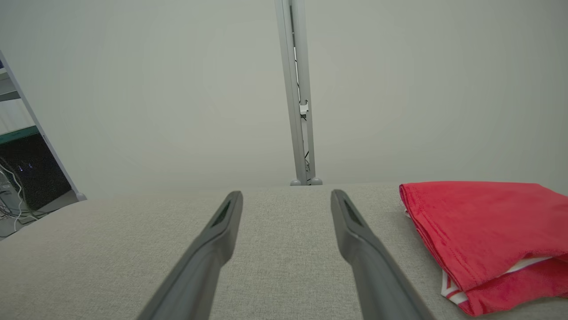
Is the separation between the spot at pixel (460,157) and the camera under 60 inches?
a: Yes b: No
a
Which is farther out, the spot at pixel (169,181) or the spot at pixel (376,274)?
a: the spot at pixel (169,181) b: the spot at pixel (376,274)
a
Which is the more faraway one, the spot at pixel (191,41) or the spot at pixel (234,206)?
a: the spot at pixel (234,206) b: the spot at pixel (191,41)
b
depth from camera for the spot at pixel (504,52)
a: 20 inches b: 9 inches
a
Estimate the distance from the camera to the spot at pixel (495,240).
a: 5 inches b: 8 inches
b
